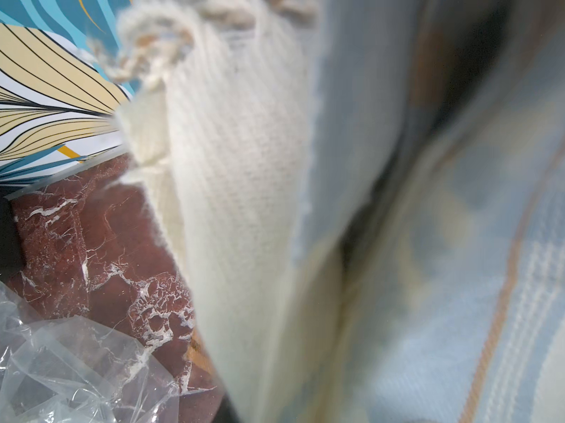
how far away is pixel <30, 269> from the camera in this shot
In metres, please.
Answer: 0.399 metres
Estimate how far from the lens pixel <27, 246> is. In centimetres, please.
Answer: 40.6 centimetres
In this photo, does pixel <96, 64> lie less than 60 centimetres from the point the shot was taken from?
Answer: yes
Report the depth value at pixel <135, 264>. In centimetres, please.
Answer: 34.9 centimetres
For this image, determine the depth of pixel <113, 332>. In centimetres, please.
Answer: 34.8 centimetres
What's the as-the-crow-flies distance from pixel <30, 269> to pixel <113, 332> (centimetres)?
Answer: 21.5 centimetres
